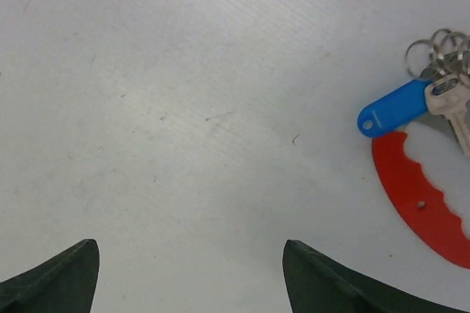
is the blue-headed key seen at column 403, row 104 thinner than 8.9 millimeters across no
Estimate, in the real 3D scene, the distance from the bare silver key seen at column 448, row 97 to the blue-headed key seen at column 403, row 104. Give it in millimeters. approx. 25 millimeters
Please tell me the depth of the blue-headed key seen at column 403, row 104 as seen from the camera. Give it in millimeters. approx. 221 millimeters
